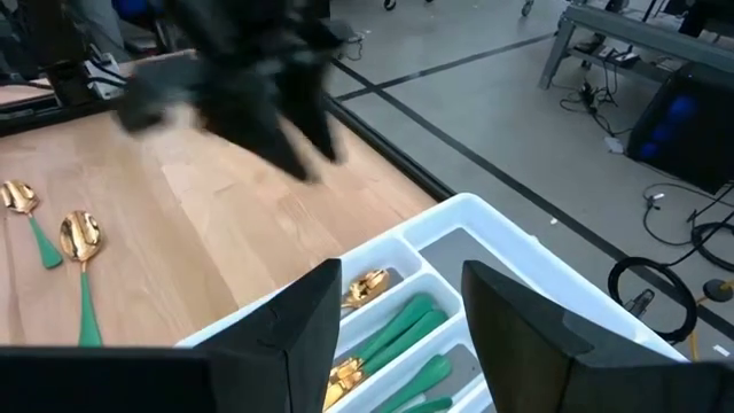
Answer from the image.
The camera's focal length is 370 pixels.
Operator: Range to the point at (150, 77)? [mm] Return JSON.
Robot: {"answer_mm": 173}
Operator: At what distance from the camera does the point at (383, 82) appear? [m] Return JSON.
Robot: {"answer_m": 2.636}
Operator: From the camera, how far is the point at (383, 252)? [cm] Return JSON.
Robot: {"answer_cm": 43.1}
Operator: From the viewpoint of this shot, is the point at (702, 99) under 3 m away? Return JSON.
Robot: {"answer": true}
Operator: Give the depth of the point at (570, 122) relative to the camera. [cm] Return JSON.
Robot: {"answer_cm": 236.1}
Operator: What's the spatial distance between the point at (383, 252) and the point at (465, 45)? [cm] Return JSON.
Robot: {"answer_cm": 320.5}
